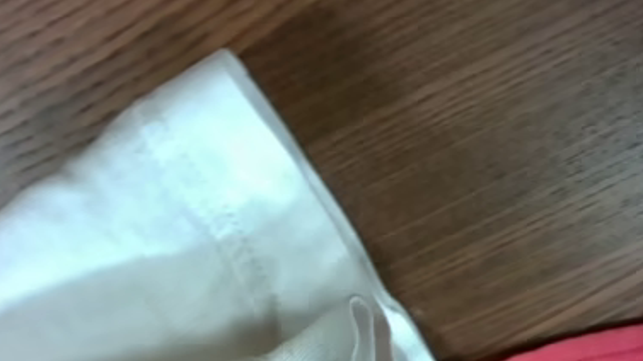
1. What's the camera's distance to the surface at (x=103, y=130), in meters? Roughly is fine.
0.15
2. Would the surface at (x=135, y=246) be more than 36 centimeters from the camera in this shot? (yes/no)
No
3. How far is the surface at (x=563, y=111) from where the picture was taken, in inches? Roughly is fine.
6
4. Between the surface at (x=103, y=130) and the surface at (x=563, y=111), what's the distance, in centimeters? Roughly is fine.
13
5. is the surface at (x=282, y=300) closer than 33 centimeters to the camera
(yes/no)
Yes
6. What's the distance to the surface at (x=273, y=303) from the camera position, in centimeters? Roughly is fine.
16
